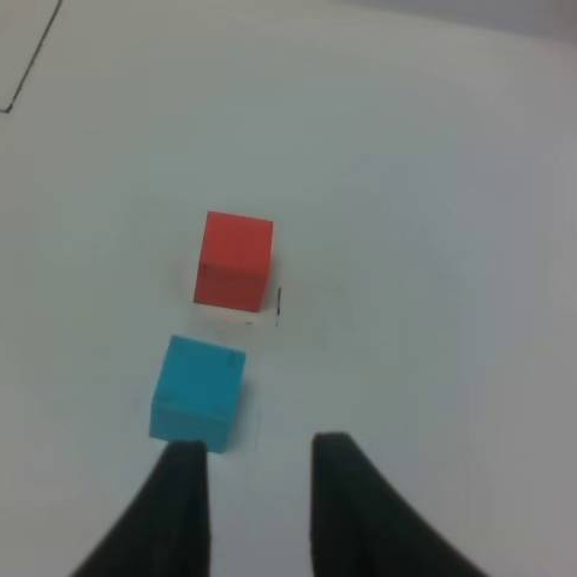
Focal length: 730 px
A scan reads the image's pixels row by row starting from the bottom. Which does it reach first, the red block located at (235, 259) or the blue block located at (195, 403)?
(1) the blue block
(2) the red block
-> 1
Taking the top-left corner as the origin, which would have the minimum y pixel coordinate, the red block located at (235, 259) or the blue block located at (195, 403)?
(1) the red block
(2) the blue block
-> 1
